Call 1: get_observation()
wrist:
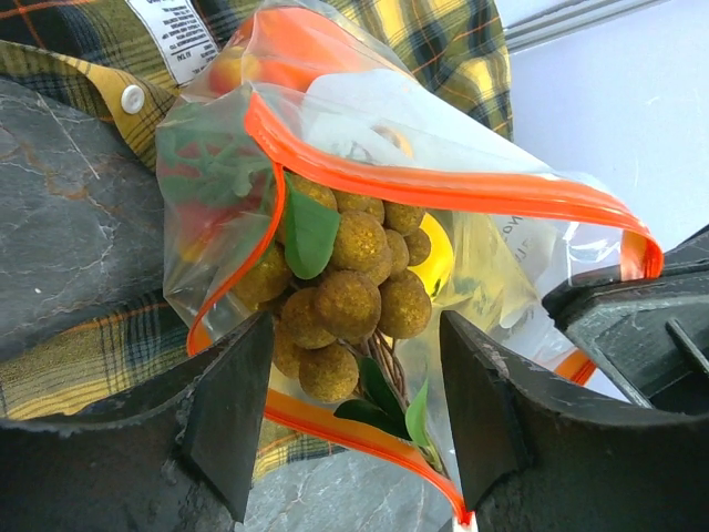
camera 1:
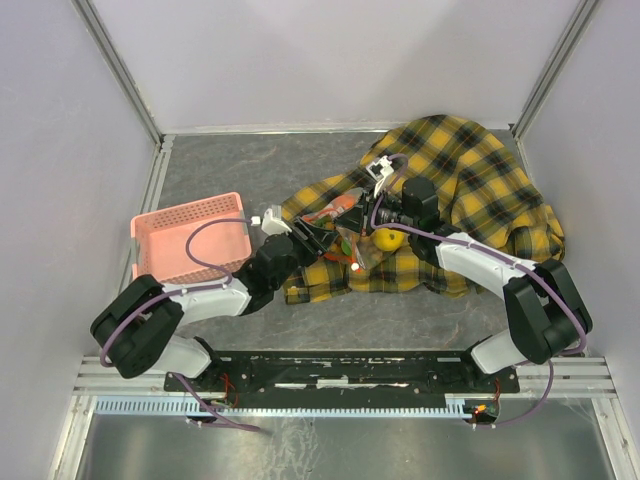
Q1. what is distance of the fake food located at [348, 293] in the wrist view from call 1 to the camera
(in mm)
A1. around 133 millimetres

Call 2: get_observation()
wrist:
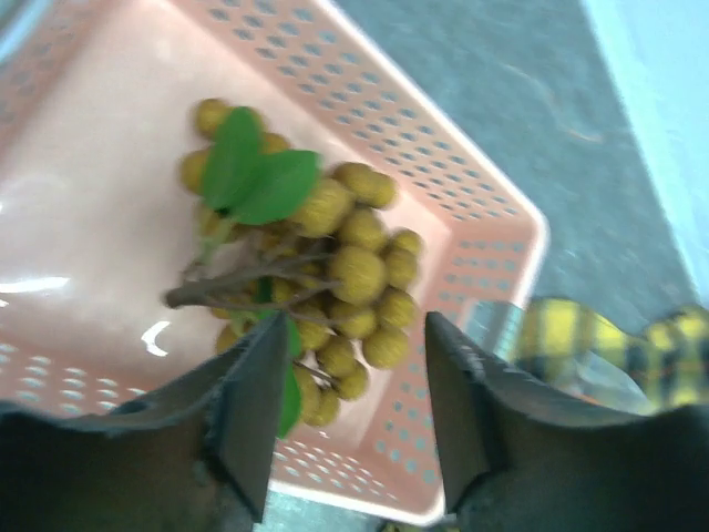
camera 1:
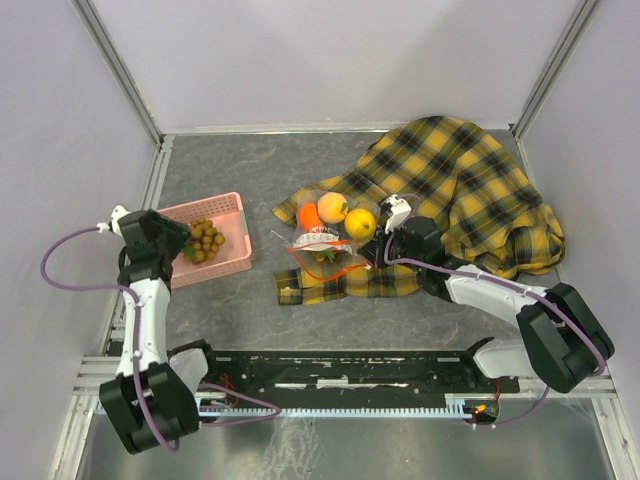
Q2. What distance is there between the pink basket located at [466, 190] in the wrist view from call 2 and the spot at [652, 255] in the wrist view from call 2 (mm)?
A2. around 412 millimetres

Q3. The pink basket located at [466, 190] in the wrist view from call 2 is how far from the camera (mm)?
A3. around 290 millimetres

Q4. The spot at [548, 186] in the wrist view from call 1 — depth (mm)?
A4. around 101 millimetres

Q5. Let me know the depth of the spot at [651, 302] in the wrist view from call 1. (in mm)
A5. around 115 millimetres

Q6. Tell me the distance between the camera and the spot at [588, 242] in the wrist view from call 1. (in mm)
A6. around 113 millimetres

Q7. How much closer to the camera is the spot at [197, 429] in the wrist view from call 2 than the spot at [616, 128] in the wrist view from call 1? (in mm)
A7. 591 millimetres

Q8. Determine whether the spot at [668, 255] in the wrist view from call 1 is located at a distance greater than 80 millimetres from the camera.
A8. yes

